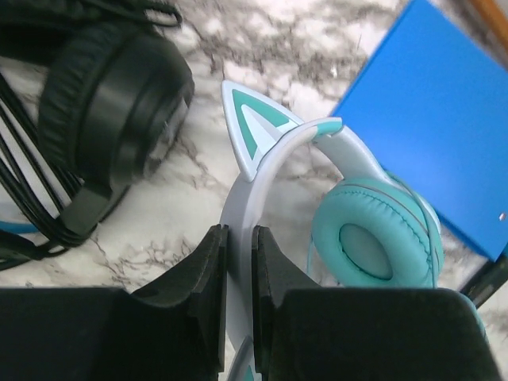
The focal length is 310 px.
Which way, rightward or leftward in the camera's view, must the teal headphones at (375, 234) be slid to knock into the black headphones at (119, 91)?
Answer: Leftward.
If the camera pans left, will the teal headphones at (375, 234) drift toward the middle of the frame?
Answer: No.
To nudge the black headphones at (119, 91) with the gripper, which way should the gripper head, left or right, from the camera's view?
Answer: Left.
Which side of the photo, top or bottom, should a crop start from so that the teal headphones at (375, 234) disappears before the black headphones at (119, 91)?
Answer: Bottom.
